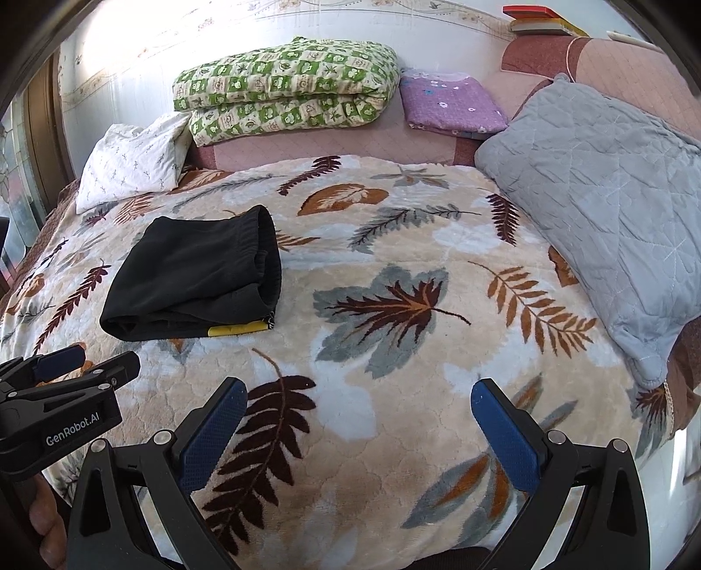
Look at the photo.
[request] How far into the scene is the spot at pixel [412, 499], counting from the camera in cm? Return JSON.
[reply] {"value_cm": 14.0}
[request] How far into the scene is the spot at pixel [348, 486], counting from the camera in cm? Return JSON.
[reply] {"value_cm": 14.7}
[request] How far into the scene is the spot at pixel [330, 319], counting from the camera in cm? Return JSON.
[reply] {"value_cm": 24.8}
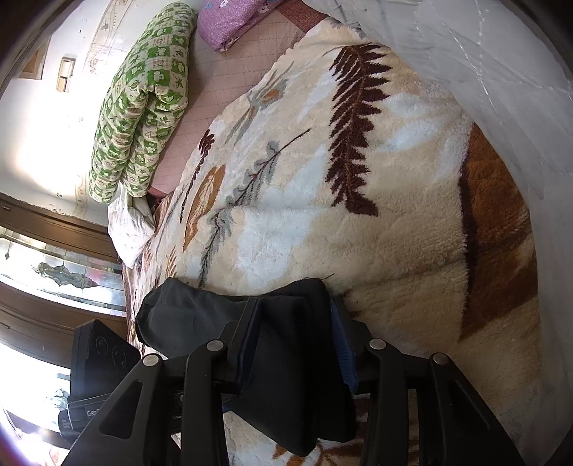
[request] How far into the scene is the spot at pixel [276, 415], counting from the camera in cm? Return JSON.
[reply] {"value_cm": 10.5}
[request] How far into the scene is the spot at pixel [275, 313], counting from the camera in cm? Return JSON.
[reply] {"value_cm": 12.8}
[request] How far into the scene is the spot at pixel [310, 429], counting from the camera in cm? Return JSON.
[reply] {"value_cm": 9.1}
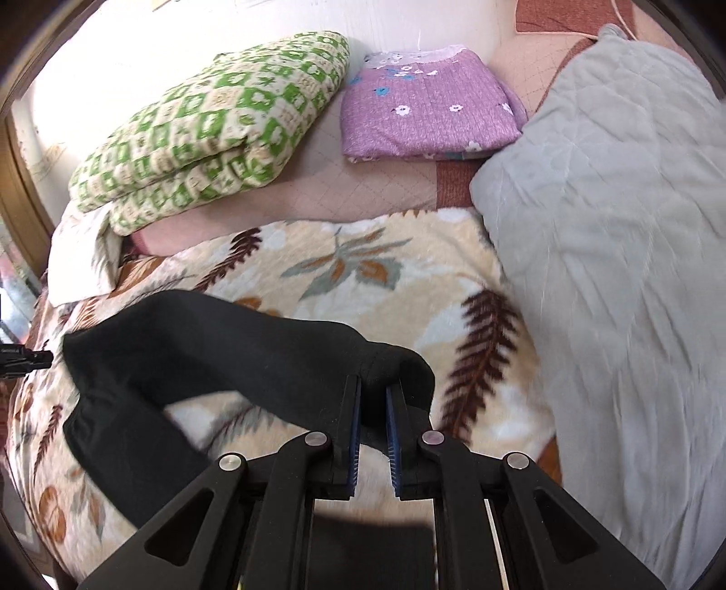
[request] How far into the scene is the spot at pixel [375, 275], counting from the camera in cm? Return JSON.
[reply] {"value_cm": 33.8}
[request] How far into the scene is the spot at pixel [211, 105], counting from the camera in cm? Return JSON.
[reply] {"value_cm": 22.2}
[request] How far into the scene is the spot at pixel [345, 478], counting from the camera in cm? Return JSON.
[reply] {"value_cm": 6.5}
